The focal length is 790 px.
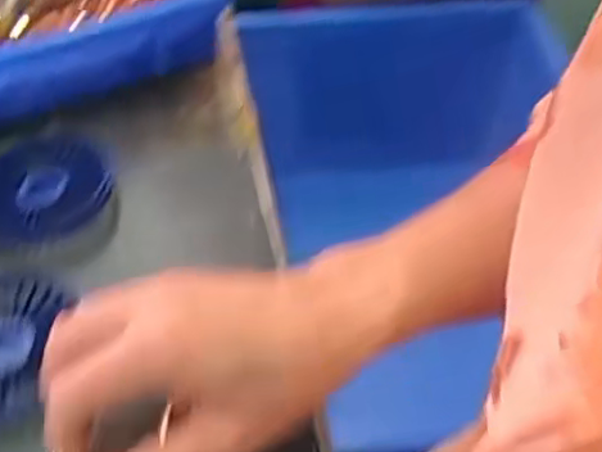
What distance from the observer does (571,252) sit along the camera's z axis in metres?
0.251

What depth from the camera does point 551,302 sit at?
9.92 inches

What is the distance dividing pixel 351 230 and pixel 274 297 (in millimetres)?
820

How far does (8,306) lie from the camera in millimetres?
401

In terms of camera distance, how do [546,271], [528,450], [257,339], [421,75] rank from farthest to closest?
[421,75], [257,339], [546,271], [528,450]

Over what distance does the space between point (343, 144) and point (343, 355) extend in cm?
71.4

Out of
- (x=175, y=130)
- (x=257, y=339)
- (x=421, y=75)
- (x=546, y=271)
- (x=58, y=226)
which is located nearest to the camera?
(x=546, y=271)

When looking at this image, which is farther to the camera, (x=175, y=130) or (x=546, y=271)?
(x=175, y=130)

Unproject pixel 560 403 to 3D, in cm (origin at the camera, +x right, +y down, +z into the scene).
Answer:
(7.2, 5.0, 22.6)

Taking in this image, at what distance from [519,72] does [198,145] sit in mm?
672

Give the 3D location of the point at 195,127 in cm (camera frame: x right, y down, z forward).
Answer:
(-7.0, -6.5, 51.8)

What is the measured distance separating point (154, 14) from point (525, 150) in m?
0.254

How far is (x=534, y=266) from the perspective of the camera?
27.0 cm

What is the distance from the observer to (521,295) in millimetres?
274

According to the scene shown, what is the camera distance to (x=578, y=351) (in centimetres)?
23.0

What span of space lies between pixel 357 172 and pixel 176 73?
1.778 feet

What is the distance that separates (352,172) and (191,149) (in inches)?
22.22

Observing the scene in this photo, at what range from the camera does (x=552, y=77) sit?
1.108 m

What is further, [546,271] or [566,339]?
[546,271]

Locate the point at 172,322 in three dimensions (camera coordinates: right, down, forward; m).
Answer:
(-0.051, 0.038, 0.306)

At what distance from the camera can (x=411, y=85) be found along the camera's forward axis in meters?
0.977

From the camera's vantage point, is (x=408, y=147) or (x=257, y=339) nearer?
(x=257, y=339)

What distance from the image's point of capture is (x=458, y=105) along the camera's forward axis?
1.042 metres
